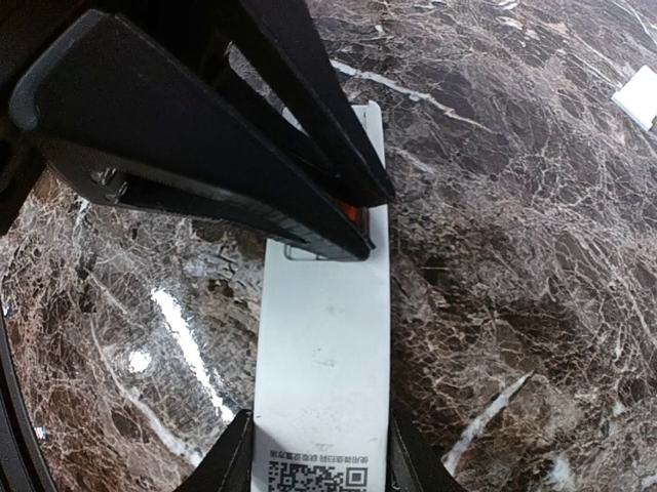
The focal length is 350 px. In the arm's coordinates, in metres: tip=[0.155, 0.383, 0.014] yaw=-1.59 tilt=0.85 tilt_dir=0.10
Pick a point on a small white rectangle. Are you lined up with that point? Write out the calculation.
Small white rectangle: pixel (322, 374)
Going straight down, the gripper lands at: (320, 425)
Gap right in the image ≈ 0.003 m
Gap up in the image ≈ 0.015 m
Image right, in the arm's axes = (cos(yaw), sin(yaw)) = (cos(-1.59), sin(-1.59)) = (-0.019, -1.000)
Image up, in the arm's axes = (-sin(yaw), cos(yaw)) = (1.000, -0.019)
Move = gap right × image right + gap up × image up = 0.003 × (-0.019, -1.000) + 0.015 × (1.000, -0.019) = (0.015, -0.003) m
Goal = tip + move = (0.155, 0.383) + (0.015, -0.003) = (0.170, 0.380) m
Distance to move = √(0.015² + (-0.003)²) = 0.015 m
Lined up (within 0.02 m)? 0.015 < 0.02, so yes
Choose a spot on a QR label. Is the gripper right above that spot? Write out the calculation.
QR label: pixel (288, 477)
Going straight down, the gripper lands at: (320, 425)
Gap right in the image ≈ -0.006 m
Gap up in the image ≈ -0.013 m
Image right, in the arm's axes = (cos(yaw), sin(yaw)) = (cos(-1.59), sin(-1.59)) = (-0.019, -1.000)
Image up, in the arm's axes = (-sin(yaw), cos(yaw)) = (1.000, -0.019)
Move = gap right × image right + gap up × image up = -0.006 × (-0.019, -1.000) + (-0.013) × (1.000, -0.019) = (-0.013, 0.006) m
Goal = tip + move = (0.155, 0.383) + (-0.013, 0.006) = (0.142, 0.389) m
Distance to move = √((-0.013)² + 0.006²) = 0.014 m
Lined up (within 0.02 m)? 0.014 < 0.02, so yes
